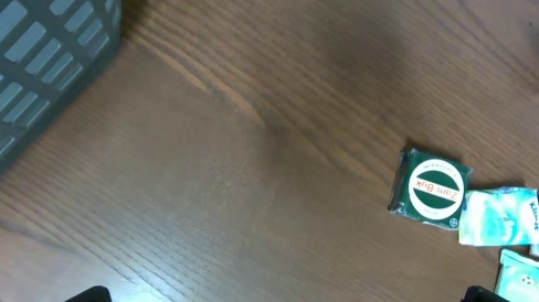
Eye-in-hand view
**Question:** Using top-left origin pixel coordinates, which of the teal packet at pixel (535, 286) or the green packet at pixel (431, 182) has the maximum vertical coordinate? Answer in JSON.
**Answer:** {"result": "the teal packet"}

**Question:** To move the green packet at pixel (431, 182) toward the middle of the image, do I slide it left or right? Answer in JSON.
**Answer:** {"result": "left"}

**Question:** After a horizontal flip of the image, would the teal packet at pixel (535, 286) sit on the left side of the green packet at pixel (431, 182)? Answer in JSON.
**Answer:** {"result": "yes"}

